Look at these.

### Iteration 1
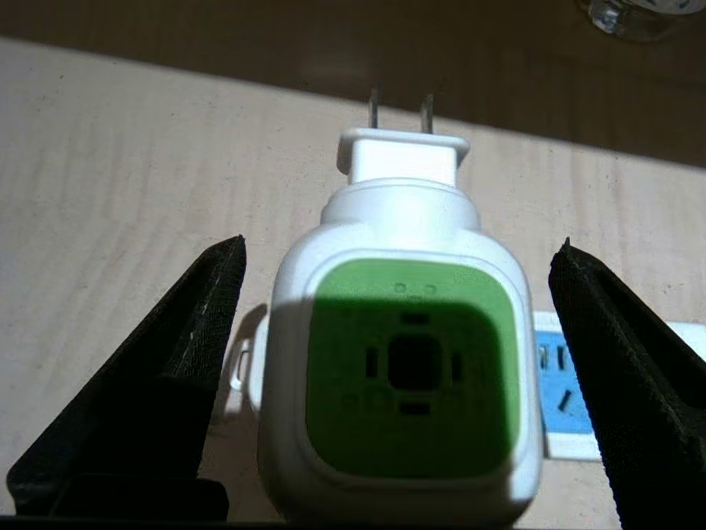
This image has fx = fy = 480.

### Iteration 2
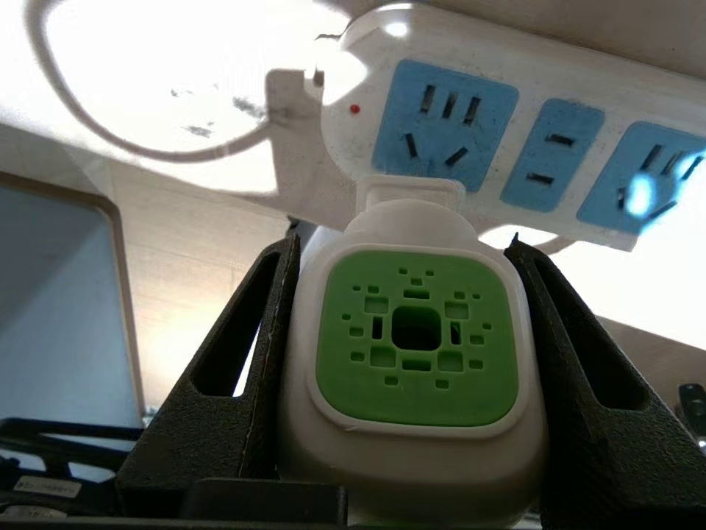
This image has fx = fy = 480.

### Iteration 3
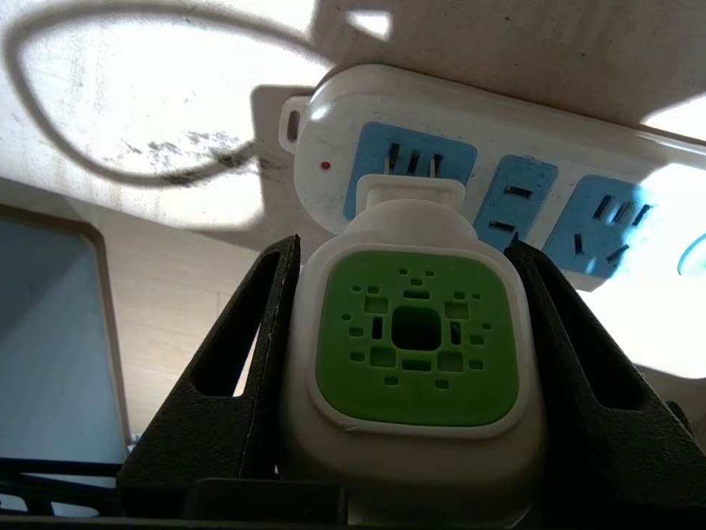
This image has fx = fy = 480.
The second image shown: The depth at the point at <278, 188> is 21.7cm.
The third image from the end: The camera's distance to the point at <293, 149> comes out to 22.0cm.
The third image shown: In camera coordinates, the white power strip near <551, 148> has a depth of 17.0cm.
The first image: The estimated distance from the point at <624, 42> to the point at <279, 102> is 18.7cm.
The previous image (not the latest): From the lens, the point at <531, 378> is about 7.9cm away.
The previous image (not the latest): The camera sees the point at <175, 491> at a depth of 6.0cm.
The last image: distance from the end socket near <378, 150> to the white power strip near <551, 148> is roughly 6.2cm
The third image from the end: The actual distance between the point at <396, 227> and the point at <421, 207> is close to 0.7cm.
